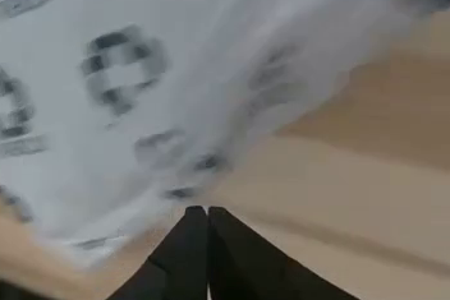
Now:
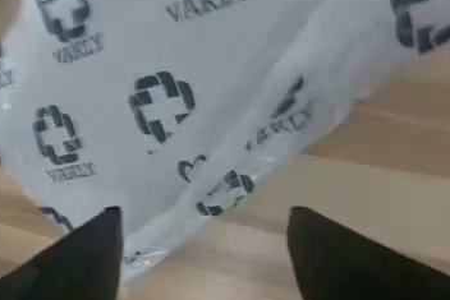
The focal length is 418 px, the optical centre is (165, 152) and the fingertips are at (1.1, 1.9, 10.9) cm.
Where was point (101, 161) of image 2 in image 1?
[55, 135]
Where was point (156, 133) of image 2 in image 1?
[113, 104]
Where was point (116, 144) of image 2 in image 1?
[72, 116]
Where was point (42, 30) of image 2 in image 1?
out of view
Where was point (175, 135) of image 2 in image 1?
[136, 108]
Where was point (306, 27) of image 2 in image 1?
out of view
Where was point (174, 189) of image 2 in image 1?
[134, 169]
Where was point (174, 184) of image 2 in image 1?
[135, 164]
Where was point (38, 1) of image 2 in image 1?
out of view
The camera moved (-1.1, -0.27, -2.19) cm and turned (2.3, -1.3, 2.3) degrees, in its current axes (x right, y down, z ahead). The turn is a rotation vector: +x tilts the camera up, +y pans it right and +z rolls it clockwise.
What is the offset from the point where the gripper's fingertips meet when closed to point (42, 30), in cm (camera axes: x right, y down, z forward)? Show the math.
Same point in image 1: out of view, so can't triangulate
Estimated depth ≈ 14.7 cm
Right of the camera = (x − centre x) × depth ÷ focal length = (42 − 165) × 14.7 ÷ 418 = -4.3 cm
Down from the camera = (y − centre y) × depth ÷ focal length = (30 − 152) × 14.7 ÷ 418 = -4.3 cm
From the fingertips = (right, down, depth) − fingertips = (-4.3, -4.3, 14.7) − (1.1, 1.9, 10.9) = (-5.4, -6.2, 3.8) cm
Between the fingers? no
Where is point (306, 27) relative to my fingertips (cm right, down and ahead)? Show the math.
Same point in image 1: out of view, so can't triangulate
Estimated depth ≈ 11.0 cm
Right of the camera = (x − centre x) × depth ÷ focal length = (306 − 165) × 11.0 ÷ 418 = 3.7 cm
Down from the camera = (y − centre y) × depth ÷ focal length = (27 − 152) × 11.0 ÷ 418 = -3.3 cm
From the fingertips = (right, down, depth) − fingertips = (3.7, -3.3, 11.0) − (1.1, 1.9, 10.9) = (2.6, -5.2, 0.1) cm
Between the fingers? no
